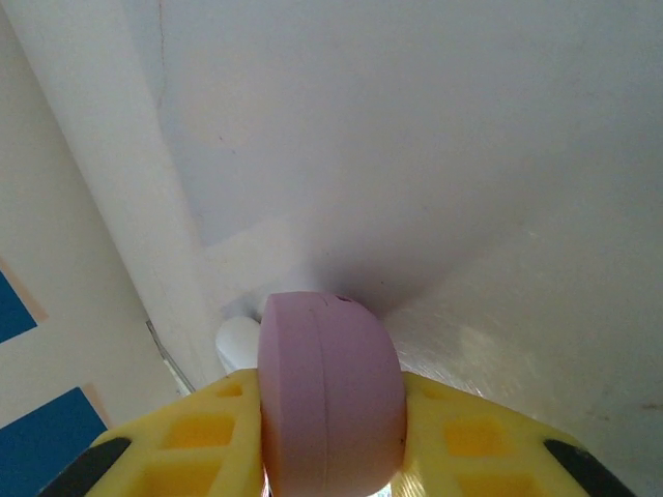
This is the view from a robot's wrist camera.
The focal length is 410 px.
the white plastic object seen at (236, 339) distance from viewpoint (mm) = 171
